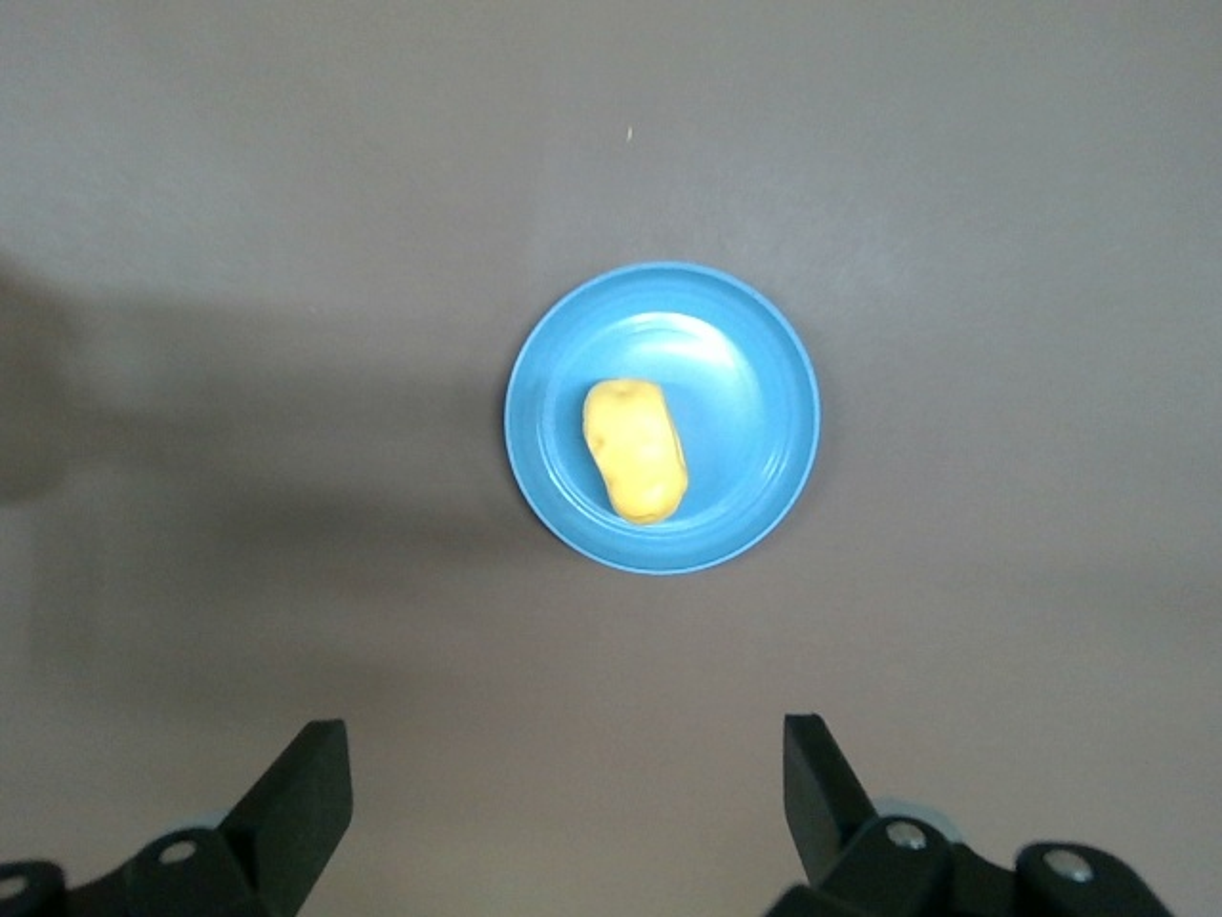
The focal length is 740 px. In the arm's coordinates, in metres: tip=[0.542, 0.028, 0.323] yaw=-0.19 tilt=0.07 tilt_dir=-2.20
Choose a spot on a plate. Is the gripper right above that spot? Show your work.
Plate: pixel (762, 346)
Where the gripper would land: (608, 475)
Error right in the picture ≈ 0.095 m
Error up in the picture ≈ 0.075 m
Picture right, in the arm's axes = (cos(yaw), sin(yaw)) = (cos(-0.19), sin(-0.19)) = (0.982, -0.189)
Picture up, in the arm's axes = (-sin(yaw), cos(yaw)) = (0.189, 0.982)
Move = error right · picture right + error up · picture up = 0.095 · (0.982, -0.189) + 0.075 · (0.189, 0.982) = (0.107, 0.056) m
Target = tip + move = (0.542, 0.028) + (0.107, 0.056) = (0.649, 0.084) m
Length of the move = √(0.107² + 0.056²) = 0.121 m
Lined up (within 0.02 m)? 0.121 ≥ 0.02, so no
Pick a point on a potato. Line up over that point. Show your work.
Potato: pixel (634, 449)
Where the gripper would land: (608, 475)
Error right in the picture ≈ 0.016 m
Error up in the picture ≈ 0.016 m
Picture right, in the arm's axes = (cos(yaw), sin(yaw)) = (cos(-0.19), sin(-0.19)) = (0.982, -0.189)
Picture up, in the arm's axes = (-sin(yaw), cos(yaw)) = (0.189, 0.982)
Move = error right · picture right + error up · picture up = 0.016 · (0.982, -0.189) + 0.016 · (0.189, 0.982) = (0.019, 0.013) m
Target = tip + move = (0.542, 0.028) + (0.019, 0.013) = (0.561, 0.041) m
Length of the move = √(0.019² + 0.013²) = 0.023 m
Lined up before the move (within 0.02 m)? 0.023 ≥ 0.02, so no
